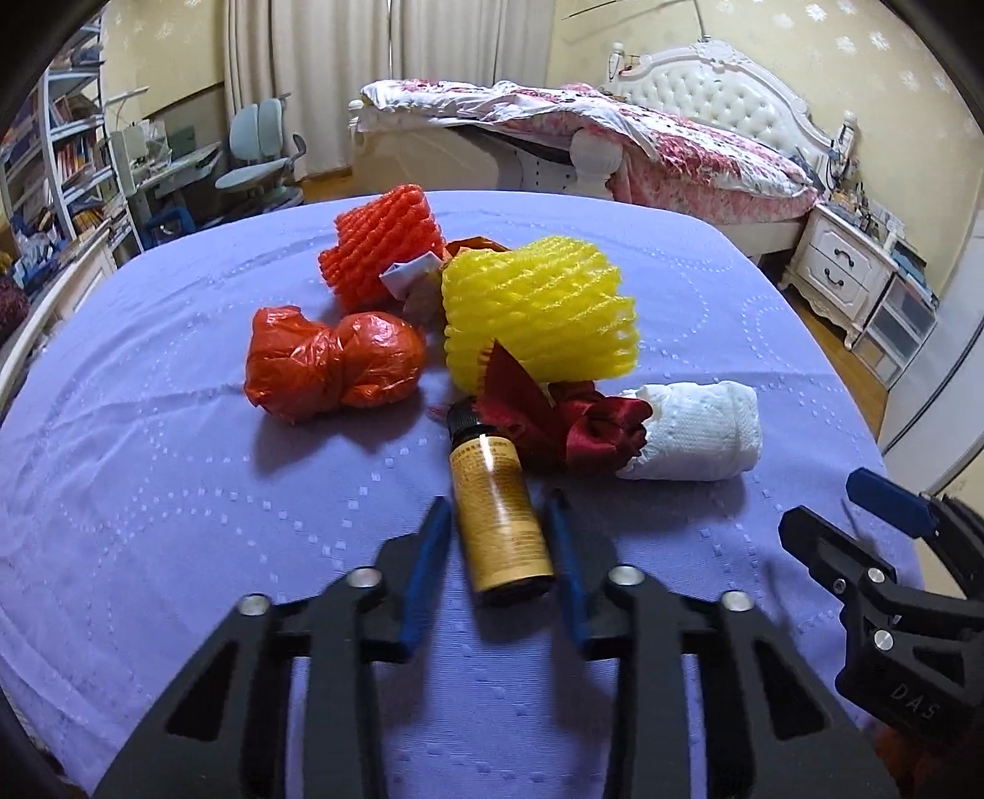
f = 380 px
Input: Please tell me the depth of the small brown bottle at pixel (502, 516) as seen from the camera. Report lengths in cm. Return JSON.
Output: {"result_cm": 10.5}
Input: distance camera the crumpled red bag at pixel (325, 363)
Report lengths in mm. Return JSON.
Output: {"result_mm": 135}
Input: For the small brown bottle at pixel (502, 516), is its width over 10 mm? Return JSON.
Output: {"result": true}
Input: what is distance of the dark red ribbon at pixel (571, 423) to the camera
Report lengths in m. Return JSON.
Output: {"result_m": 0.108}
